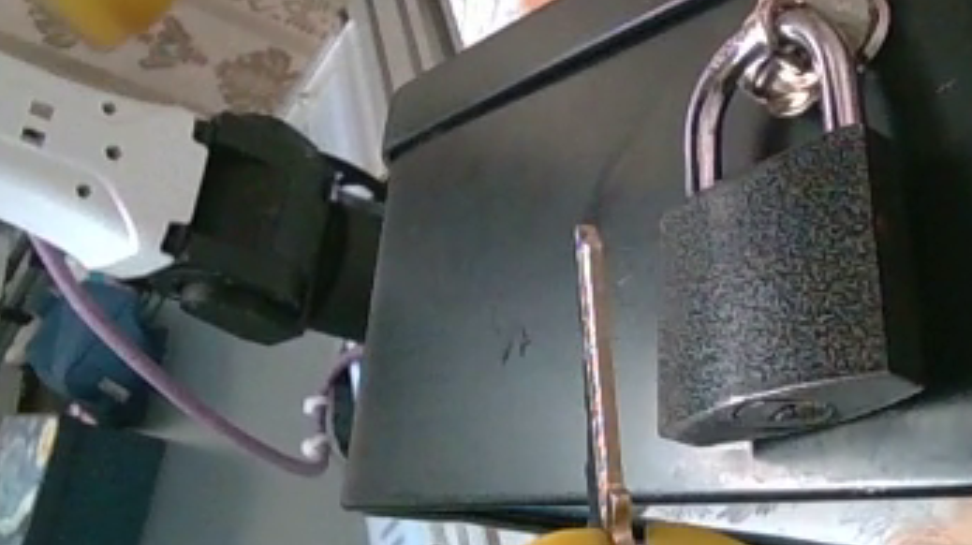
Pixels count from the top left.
the padlock overall length (centimeters): 5
which farther the thin metal key or the padlock: padlock
